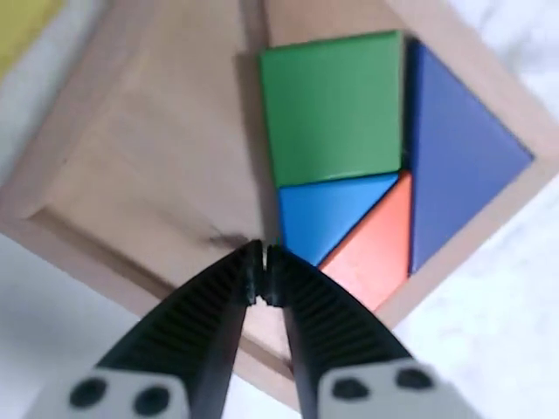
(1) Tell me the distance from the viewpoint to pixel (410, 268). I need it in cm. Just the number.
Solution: 11.9
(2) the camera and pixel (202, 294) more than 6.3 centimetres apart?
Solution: yes
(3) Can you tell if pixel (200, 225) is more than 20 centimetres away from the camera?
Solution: no
